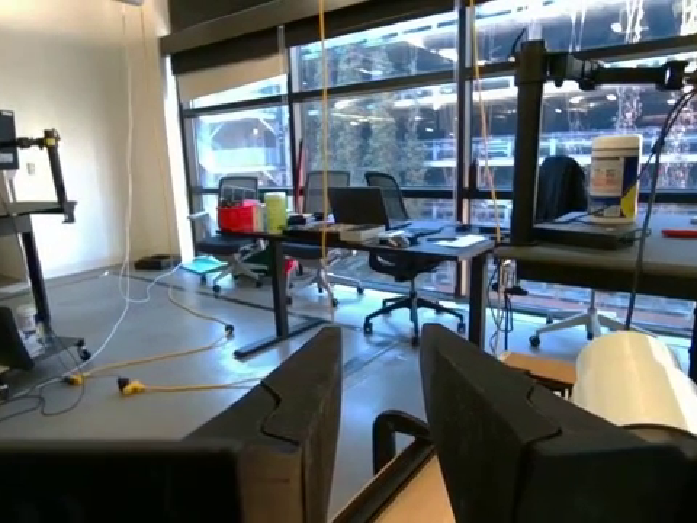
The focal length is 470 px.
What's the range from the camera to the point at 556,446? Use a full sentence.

The depth of the point at 556,446 is 5.6 centimeters.

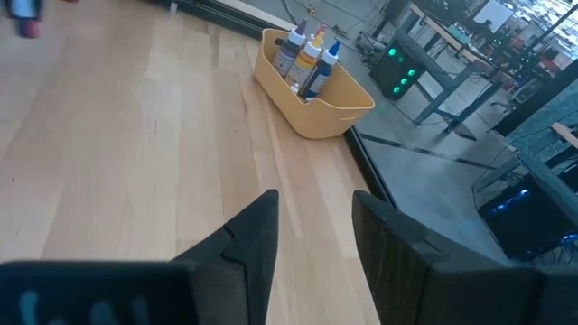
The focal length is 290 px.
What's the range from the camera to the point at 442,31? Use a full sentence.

The depth of the point at 442,31 is 308.1 centimeters.

